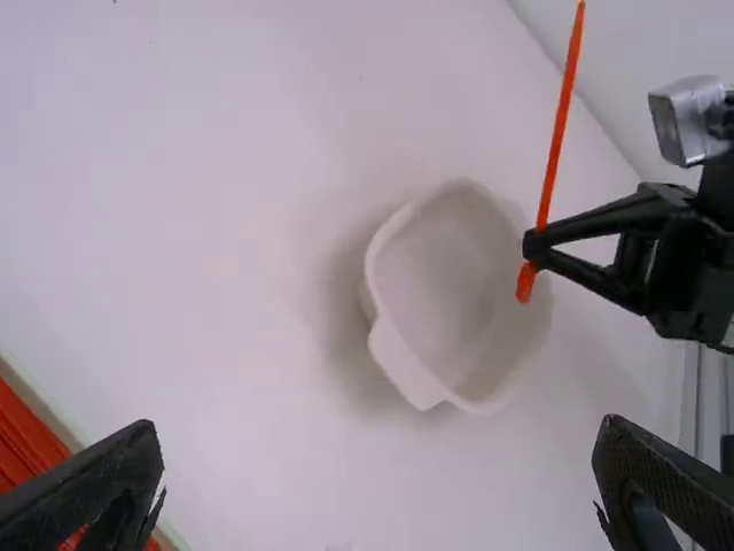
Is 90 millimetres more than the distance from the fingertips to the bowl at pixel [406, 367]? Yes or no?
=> no
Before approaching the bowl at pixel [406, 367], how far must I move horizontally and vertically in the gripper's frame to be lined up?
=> right 17 millimetres, down 88 millimetres
